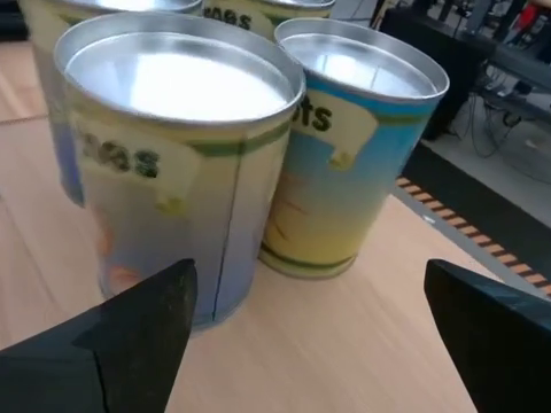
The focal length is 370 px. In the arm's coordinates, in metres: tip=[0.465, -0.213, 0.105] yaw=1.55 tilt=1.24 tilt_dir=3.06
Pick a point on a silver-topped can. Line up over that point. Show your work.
Silver-topped can: pixel (255, 17)
Spot straight below the gripper: (277, 372)
Error right in the picture ≈ -0.031 m
Error up in the picture ≈ 0.115 m
Picture right, in the arm's axes = (cos(yaw), sin(yaw)) = (cos(1.55), sin(1.55)) = (0.021, 1.000)
Picture up, in the arm's axes = (-sin(yaw), cos(yaw)) = (-1.000, 0.021)
Move = error right · picture right + error up · picture up = -0.031 · (0.021, 1.000) + 0.115 · (-1.000, 0.021) = (-0.116, -0.029) m
New position = tip + move = (0.465, -0.213) + (-0.116, -0.029) = (0.349, -0.242) m
Length of the move = √((-0.116)² + (-0.029)²) = 0.120 m
Lined up before the move (within 0.02 m)? 0.120 ≥ 0.02, so no
